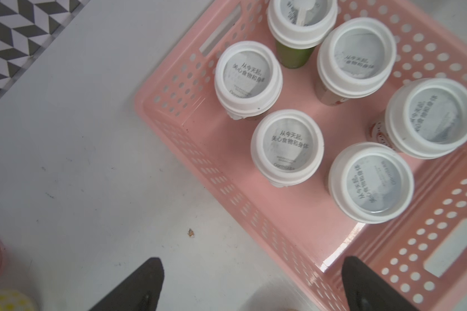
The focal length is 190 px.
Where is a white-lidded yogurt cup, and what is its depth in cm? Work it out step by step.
Position in the image: (248, 77)
Endpoints: (237, 42), (258, 114)
Span in pixels = √((258 - 237)² + (114 - 42)²) = 75 px
Actual span ≈ 7.6 cm
Depth = focal length × actual span / span in pixels = 190 × 7.6 / 75 = 19.3 cm
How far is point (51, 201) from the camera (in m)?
0.289
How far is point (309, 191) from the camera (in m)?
0.252
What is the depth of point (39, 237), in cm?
28.5
